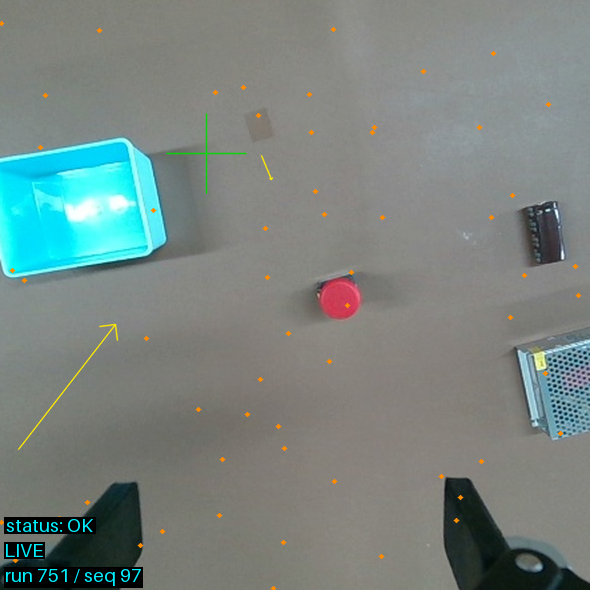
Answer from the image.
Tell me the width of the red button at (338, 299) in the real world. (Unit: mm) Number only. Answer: 42
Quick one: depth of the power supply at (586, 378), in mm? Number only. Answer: 541
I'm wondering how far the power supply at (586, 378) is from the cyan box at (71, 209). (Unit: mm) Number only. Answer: 574
